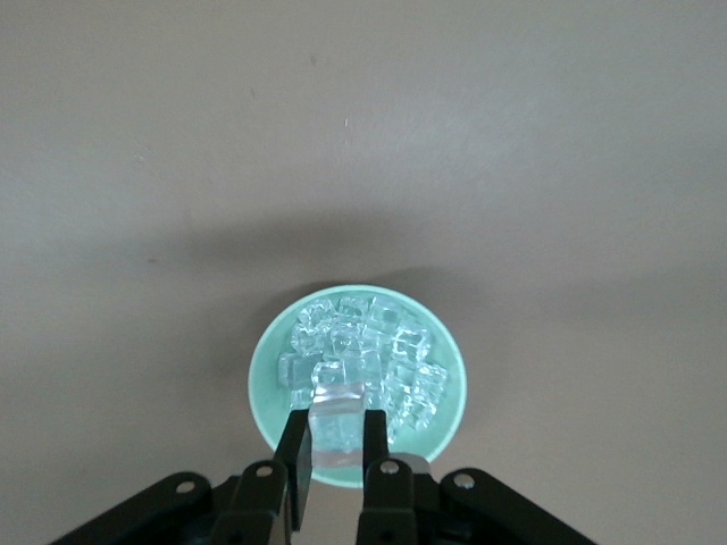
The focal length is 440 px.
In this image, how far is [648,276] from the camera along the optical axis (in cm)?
30.6

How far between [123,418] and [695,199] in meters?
0.442

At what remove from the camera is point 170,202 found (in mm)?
301

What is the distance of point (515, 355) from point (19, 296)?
36.2cm

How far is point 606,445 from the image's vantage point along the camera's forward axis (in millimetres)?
332

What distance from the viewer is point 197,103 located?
288 mm

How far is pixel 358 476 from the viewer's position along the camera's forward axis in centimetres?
28.8

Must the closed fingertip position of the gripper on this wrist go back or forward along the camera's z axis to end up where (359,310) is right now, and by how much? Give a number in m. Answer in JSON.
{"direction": "forward", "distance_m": 0.125}

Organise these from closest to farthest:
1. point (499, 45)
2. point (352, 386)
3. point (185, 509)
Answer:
point (185, 509) < point (352, 386) < point (499, 45)

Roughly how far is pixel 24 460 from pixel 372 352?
0.290 meters

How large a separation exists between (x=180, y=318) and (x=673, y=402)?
369mm

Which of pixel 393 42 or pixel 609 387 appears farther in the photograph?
pixel 609 387

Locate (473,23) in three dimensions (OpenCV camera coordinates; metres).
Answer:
(0.068, -0.159, 0.277)

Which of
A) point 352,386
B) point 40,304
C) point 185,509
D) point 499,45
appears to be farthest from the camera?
point 40,304

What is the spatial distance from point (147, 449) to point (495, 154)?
33.7cm

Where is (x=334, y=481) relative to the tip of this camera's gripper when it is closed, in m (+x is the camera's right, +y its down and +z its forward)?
(-0.010, 0.076, 0.122)

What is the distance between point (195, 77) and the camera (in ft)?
0.935

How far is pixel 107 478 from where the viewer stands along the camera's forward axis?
343 millimetres

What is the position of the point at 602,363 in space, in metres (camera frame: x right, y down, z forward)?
(0.173, 0.066, 0.319)

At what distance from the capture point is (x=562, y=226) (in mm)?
300

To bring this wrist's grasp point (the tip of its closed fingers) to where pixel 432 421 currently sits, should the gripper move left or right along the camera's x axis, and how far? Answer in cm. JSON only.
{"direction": "right", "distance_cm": 5.4}

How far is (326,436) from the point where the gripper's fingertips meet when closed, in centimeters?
1.9

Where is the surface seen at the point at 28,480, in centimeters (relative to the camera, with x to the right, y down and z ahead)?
(-26.6, 16.3, 34.4)

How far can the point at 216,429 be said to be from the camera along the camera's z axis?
33.3 cm

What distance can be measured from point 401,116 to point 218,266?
162 millimetres

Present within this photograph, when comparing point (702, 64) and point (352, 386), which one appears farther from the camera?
point (702, 64)

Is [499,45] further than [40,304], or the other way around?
[40,304]
